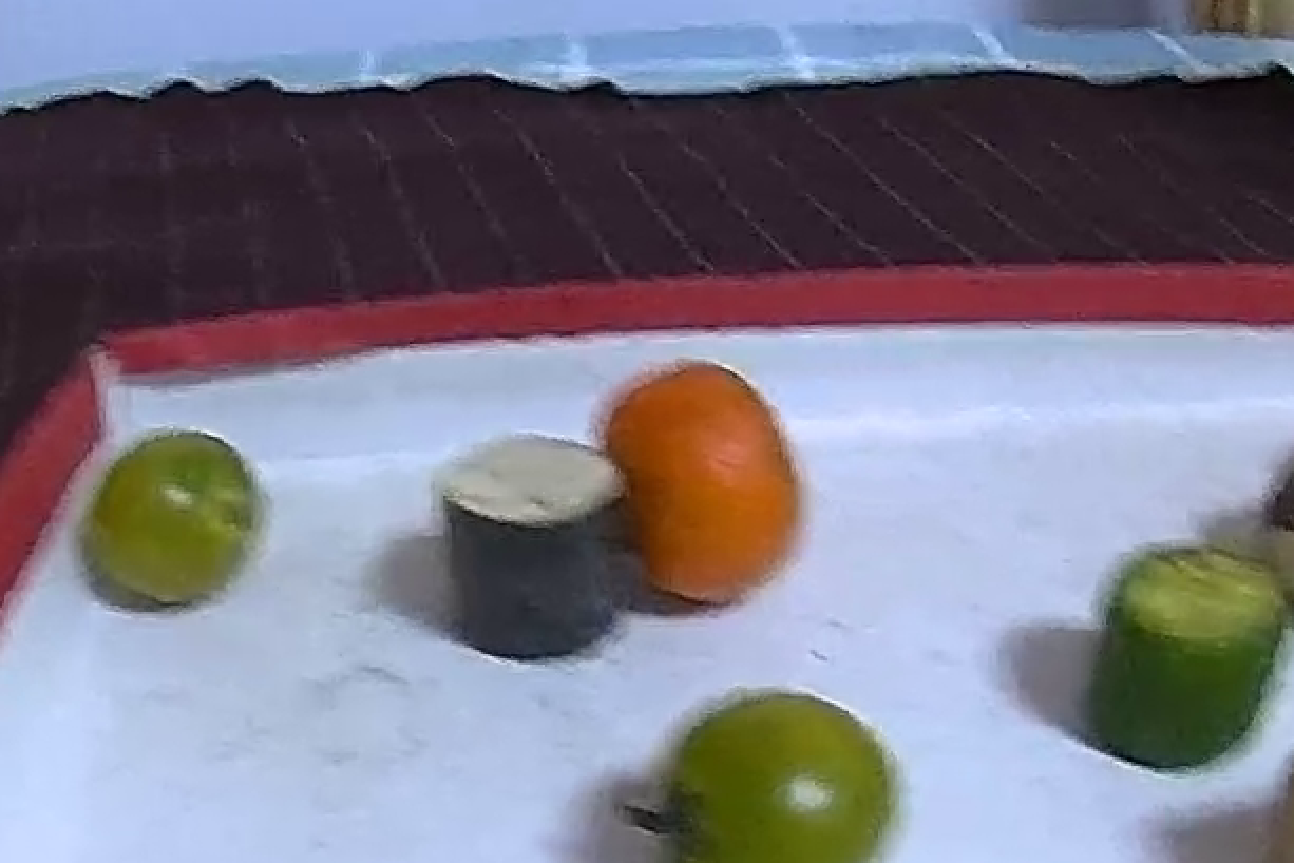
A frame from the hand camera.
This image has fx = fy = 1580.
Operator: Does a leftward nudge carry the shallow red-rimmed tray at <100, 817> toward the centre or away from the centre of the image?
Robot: Away from the centre.
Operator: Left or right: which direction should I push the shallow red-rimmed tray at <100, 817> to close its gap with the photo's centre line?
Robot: Right.
